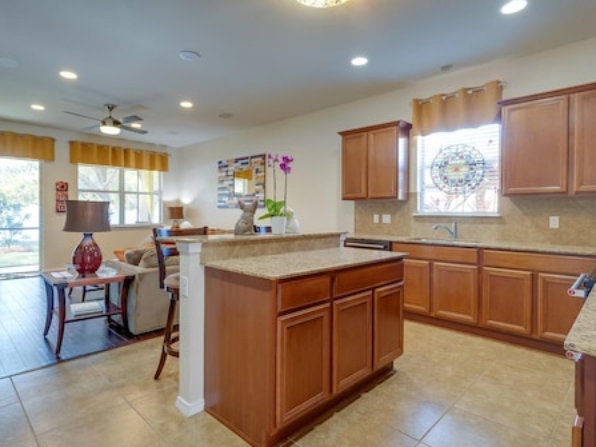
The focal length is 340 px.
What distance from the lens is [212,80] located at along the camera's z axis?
422 cm

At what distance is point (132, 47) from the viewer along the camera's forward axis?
332cm

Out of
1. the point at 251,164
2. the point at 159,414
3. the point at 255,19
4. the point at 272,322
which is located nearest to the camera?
the point at 272,322

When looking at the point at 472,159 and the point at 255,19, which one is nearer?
the point at 255,19

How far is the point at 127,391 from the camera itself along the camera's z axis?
2268 mm

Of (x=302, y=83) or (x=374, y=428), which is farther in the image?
(x=302, y=83)

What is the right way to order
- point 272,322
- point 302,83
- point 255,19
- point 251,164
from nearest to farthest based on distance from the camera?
1. point 272,322
2. point 255,19
3. point 302,83
4. point 251,164

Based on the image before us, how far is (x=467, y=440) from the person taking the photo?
1.89 m

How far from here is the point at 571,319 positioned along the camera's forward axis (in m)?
2.93

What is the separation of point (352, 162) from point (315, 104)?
1.20 metres

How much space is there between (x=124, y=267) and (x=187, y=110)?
2967mm

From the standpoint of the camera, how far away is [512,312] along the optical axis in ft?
10.6

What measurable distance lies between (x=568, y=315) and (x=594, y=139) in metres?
1.52

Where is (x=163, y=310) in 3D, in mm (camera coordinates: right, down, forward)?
(-1406, 900, 3475)

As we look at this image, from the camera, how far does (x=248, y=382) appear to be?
1.83 metres

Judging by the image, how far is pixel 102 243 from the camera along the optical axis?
7.08 m

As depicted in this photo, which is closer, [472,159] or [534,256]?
[534,256]

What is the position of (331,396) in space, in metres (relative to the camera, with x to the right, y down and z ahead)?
(0.19, 1.03, 2.03)

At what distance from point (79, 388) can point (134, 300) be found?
3.56 ft

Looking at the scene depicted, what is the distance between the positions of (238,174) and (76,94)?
115 inches

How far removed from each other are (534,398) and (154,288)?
10.6 ft

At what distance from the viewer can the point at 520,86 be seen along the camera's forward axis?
3.67 metres

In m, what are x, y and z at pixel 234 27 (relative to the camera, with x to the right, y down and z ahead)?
(-0.58, -1.73, 3.03)
